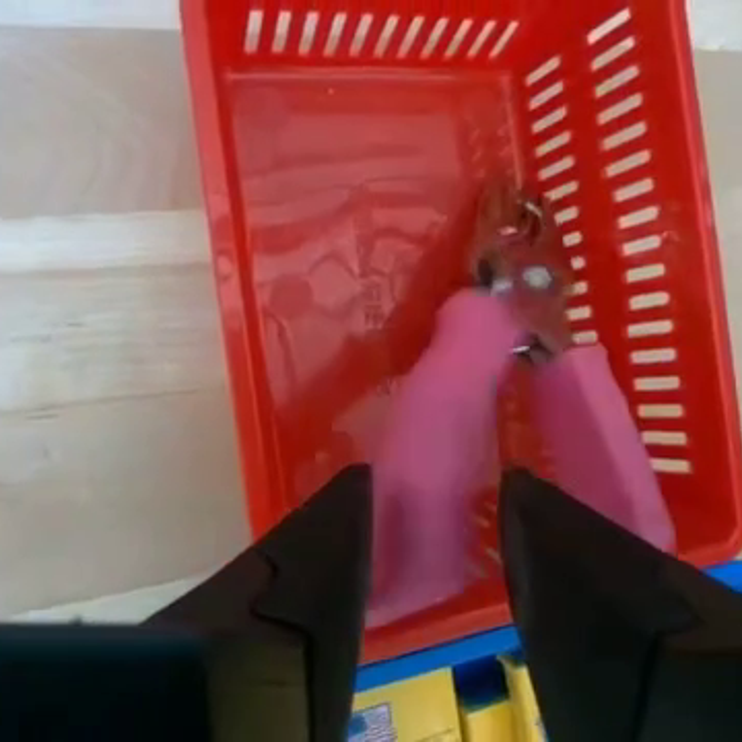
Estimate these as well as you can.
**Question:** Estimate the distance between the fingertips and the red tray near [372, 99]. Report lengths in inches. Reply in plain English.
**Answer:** From the fingertips, the distance to the red tray near [372, 99] comes to 5.0 in.

